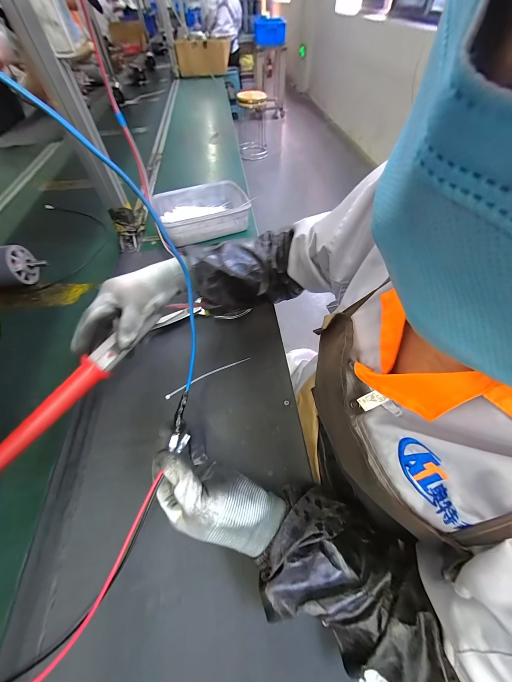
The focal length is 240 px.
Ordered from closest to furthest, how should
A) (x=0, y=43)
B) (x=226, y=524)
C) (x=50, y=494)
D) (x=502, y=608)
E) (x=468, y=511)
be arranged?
(x=502, y=608) → (x=468, y=511) → (x=226, y=524) → (x=50, y=494) → (x=0, y=43)

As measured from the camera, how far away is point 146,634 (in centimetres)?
24.9

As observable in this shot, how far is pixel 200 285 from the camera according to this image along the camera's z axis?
14.08 inches

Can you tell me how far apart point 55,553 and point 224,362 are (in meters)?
0.304

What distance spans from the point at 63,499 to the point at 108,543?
84 millimetres

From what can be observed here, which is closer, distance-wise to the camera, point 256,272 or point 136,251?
point 256,272

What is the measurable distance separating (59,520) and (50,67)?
2.141ft

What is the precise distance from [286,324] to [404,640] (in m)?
1.133

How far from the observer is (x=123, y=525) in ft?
0.959

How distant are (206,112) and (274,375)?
1877 mm

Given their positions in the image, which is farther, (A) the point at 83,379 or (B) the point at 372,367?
(A) the point at 83,379

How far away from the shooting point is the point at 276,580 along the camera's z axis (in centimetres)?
22.1

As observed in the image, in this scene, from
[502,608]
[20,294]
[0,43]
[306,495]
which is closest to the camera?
[502,608]

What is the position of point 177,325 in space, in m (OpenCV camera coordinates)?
(-0.149, -0.029, 0.463)

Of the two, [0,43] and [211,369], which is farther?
[0,43]

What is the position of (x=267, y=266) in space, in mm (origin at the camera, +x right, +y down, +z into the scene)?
(18, -120, 392)

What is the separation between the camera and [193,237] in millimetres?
594

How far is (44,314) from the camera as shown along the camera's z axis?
507 millimetres

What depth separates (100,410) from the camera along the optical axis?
0.365 meters

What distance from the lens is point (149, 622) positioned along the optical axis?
25.3 cm

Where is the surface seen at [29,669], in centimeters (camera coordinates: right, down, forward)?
(-21.2, 30.7, 22.9)

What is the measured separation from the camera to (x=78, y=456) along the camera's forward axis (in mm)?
333

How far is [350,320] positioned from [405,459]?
0.132 m
